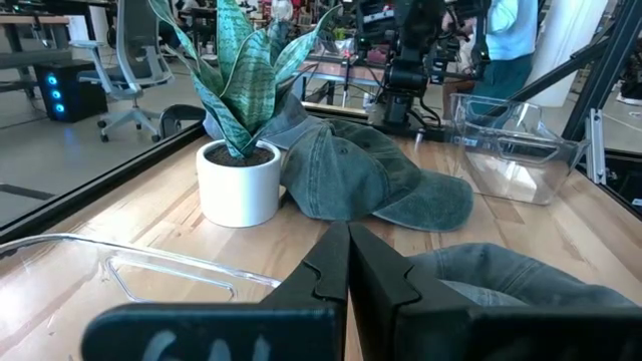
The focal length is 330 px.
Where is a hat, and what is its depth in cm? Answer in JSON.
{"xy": [351, 178], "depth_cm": 37.8}
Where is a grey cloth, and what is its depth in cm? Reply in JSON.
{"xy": [503, 279], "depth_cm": 27.1}
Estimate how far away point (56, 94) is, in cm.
274.4
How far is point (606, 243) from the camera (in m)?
0.397
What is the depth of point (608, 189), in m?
0.532
